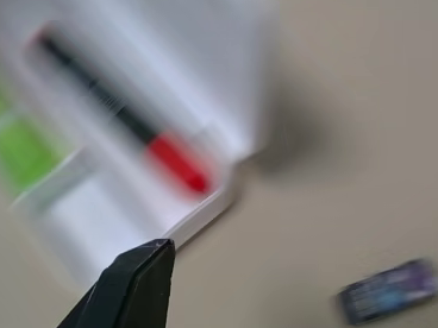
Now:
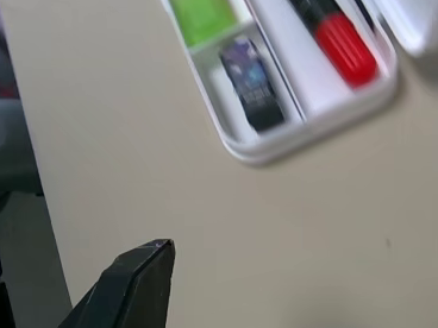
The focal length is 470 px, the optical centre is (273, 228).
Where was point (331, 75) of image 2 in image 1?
[176, 186]
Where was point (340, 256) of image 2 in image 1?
out of view
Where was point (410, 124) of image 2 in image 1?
[259, 217]
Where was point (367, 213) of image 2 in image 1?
[242, 310]
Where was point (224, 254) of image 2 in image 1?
out of view
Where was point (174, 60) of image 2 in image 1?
[12, 199]
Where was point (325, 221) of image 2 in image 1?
out of view
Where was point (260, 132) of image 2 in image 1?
hidden
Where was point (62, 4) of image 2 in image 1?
out of view
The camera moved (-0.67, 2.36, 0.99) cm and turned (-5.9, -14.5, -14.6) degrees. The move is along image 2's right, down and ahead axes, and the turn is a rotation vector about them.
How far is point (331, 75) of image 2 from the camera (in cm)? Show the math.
Match in image 1: (176, 186)
Lens distortion: small
With the camera's turn undone = (176, 186) rotated by (5.9, 14.5, 14.6) degrees = (314, 130)
Parallax in y = 130 - 75 = 55 px
Pixels from centre = 130 - 228 = -98 px
Depth = (focal length · move down - pixels from centre · move ahead) / parallax = (470 · 2.36 - (-98) · 0.99) / 55 = (1109.2 - (-97.02)) / 55 = 1206.22 / 55 = 21.9 cm
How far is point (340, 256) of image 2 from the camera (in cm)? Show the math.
Match in image 1: out of view, so can't triangulate
Depth by eye ≈ 19.6 cm
